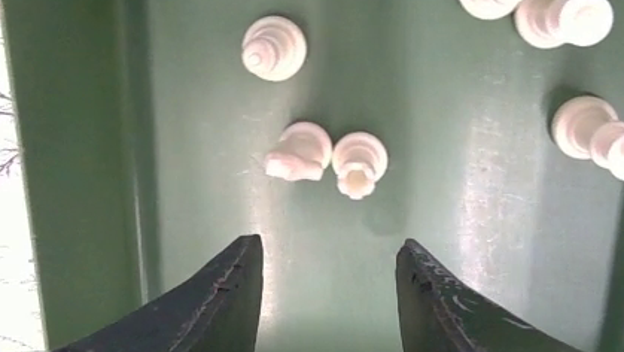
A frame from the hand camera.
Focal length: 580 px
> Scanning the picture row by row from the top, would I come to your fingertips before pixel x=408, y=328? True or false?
True
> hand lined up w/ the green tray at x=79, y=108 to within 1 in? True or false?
False
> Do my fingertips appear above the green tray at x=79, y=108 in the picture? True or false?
False
